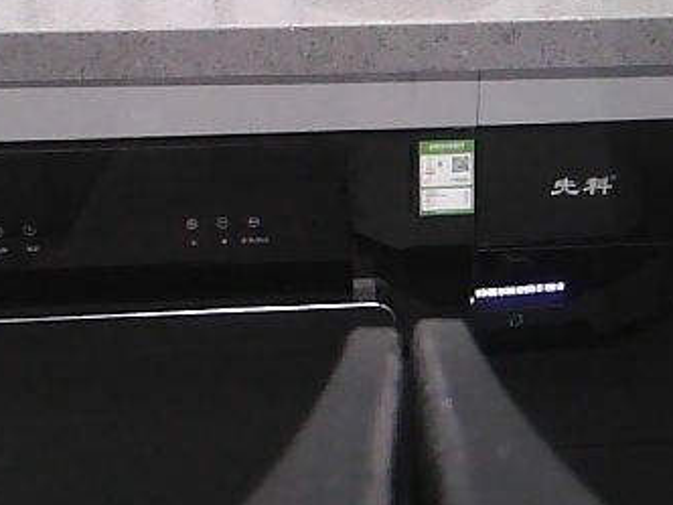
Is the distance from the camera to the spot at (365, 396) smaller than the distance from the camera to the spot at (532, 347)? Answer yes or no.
Yes.
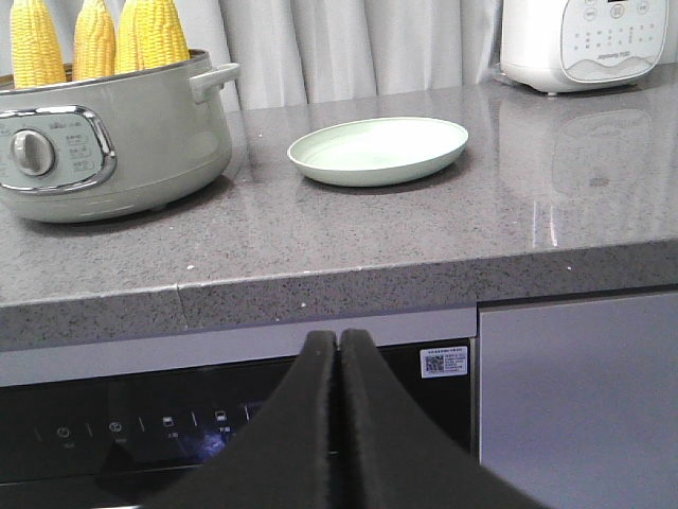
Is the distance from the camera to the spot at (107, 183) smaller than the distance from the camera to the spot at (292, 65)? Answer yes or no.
Yes.
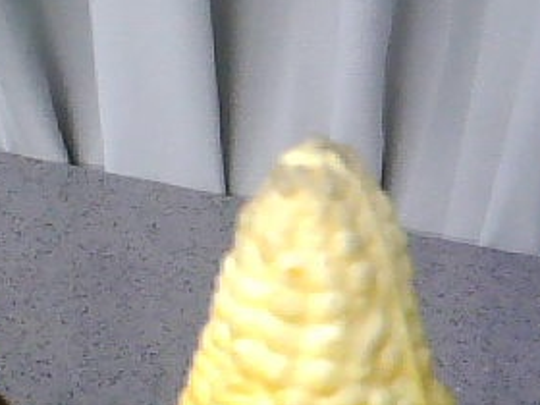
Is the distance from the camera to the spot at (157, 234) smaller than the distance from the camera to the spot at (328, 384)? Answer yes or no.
No.
